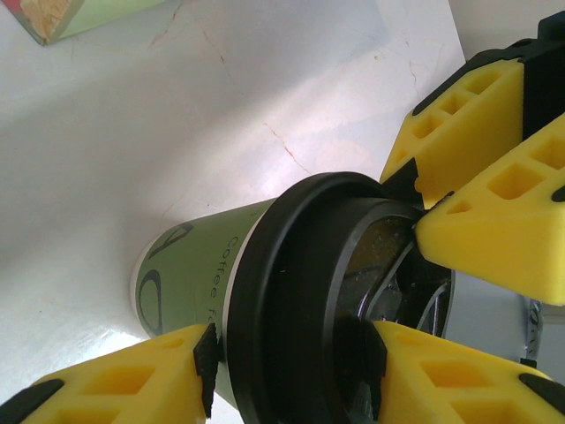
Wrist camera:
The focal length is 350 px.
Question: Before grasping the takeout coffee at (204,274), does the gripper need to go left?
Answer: yep

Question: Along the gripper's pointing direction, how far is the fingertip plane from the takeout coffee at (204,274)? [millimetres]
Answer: 24 millimetres in the pointing direction.

